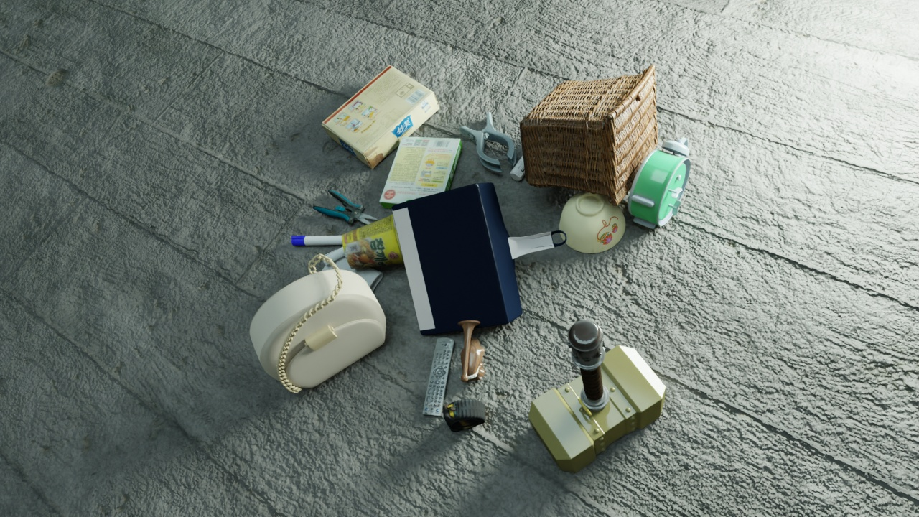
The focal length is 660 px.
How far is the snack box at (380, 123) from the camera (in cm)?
142.3
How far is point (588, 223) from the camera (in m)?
1.13
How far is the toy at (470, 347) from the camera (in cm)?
109.1
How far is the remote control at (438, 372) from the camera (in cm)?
110.9
